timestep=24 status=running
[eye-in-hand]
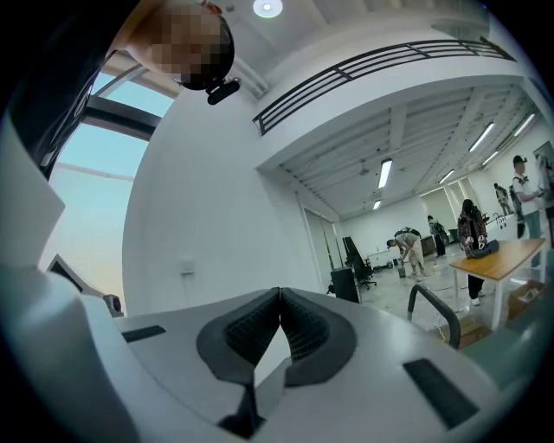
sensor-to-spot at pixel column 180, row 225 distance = 0.72 m
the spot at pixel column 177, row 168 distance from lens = 0.77 m
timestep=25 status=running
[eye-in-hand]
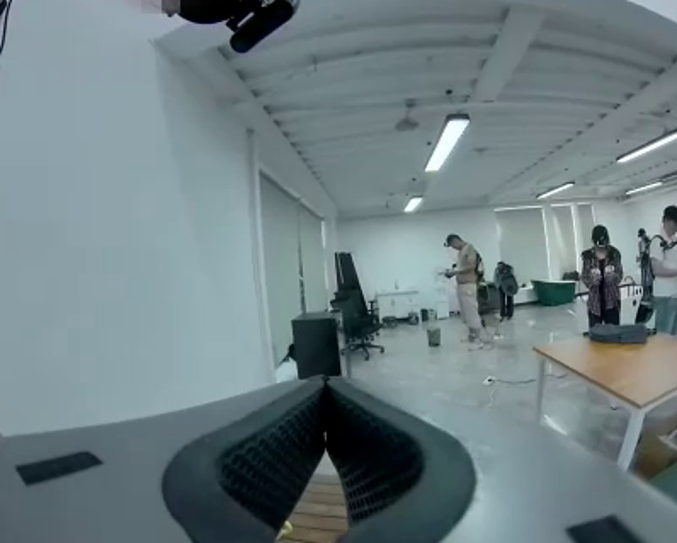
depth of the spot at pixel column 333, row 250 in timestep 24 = 4.33 m
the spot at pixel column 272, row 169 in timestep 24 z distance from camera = 1.71 m
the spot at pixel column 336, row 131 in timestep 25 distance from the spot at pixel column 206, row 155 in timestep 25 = 1.57 m
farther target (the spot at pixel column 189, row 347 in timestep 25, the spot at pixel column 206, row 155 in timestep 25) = the spot at pixel column 206, row 155 in timestep 25
